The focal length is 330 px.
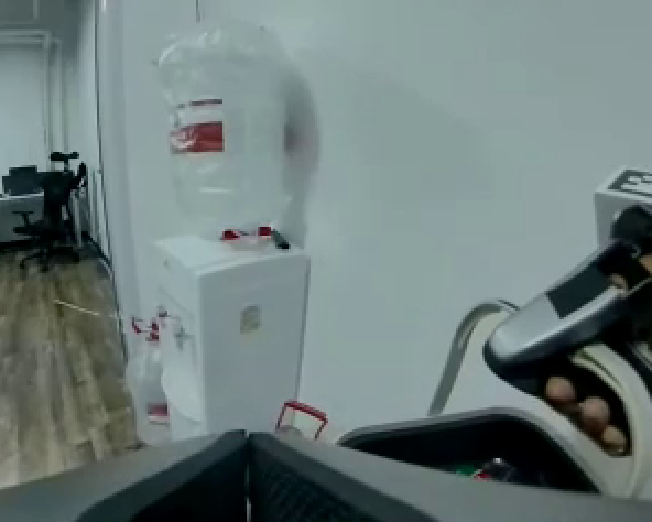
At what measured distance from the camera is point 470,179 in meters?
0.503

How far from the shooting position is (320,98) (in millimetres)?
671

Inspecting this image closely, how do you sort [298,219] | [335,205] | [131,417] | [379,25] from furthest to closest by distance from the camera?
[131,417] → [298,219] → [335,205] → [379,25]

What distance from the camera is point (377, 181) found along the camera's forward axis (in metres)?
0.620

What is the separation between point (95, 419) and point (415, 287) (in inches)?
54.72

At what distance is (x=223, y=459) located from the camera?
86mm

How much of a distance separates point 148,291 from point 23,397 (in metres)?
0.912

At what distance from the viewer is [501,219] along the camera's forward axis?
1.581 feet

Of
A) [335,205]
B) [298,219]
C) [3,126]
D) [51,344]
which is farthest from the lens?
[3,126]

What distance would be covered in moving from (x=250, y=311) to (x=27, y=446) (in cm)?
119.2

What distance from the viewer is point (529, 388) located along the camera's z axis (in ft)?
0.575

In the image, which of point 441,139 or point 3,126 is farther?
point 3,126

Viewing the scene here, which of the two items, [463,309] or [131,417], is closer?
[463,309]

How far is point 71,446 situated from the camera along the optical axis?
3.121ft

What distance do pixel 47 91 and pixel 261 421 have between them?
15.219 feet

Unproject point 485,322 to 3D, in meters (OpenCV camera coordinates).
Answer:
(0.254, 0.095, 0.521)

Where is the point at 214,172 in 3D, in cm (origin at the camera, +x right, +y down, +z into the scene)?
(-21.1, -17.5, 61.1)

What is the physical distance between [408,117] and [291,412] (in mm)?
654

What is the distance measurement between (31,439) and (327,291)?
1.352 meters

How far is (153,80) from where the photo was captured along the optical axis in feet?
3.302

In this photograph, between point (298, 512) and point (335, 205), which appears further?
point (335, 205)

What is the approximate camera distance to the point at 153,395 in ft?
3.178

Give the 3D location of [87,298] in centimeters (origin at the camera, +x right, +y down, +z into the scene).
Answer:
(-190.3, 30.3, 221.6)
